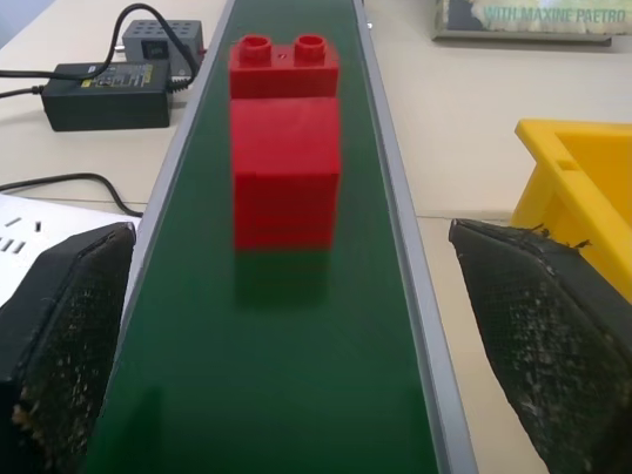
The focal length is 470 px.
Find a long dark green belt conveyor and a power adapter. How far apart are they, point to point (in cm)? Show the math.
Long dark green belt conveyor: at (277, 361), depth ~ 12.2 cm
Power adapter: at (127, 97), depth ~ 32.3 cm
Difference in the image plane ~ 14.6 cm
Depth difference = 32.3 - 12.2 = 20.1 cm
Distance = sqrt(difference in the image plane**2 + depth difference**2) = sqrt(14.6**2 + 20.1**2) = 24.8 cm
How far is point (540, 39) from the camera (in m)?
0.44
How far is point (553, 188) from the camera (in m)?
0.17
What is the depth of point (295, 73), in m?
0.13
